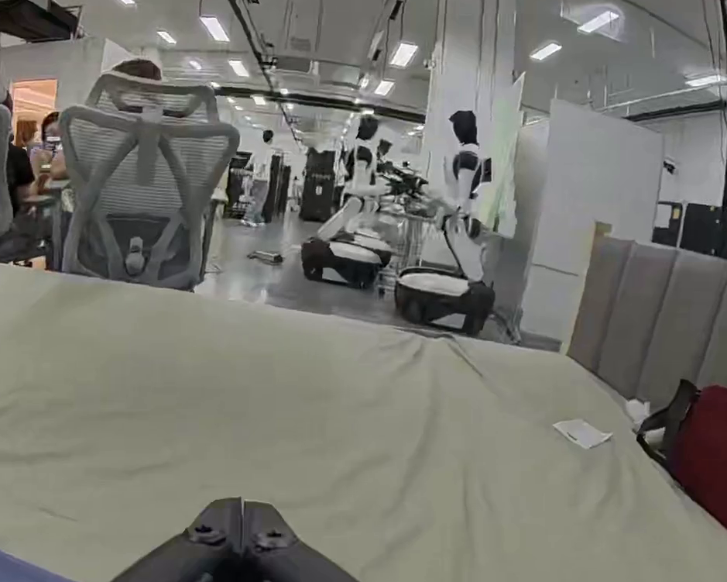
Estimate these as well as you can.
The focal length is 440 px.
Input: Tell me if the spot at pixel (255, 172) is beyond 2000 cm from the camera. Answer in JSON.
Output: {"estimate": false}
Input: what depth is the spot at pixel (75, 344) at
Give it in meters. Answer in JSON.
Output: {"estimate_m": 0.615}
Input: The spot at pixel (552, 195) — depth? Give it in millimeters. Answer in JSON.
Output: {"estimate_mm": 3017}
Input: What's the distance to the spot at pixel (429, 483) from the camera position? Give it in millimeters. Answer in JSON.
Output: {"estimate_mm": 493}
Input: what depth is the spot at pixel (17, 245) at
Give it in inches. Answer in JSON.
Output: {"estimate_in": 56.6}
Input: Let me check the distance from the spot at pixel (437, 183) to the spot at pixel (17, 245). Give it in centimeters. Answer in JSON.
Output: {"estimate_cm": 257.8}
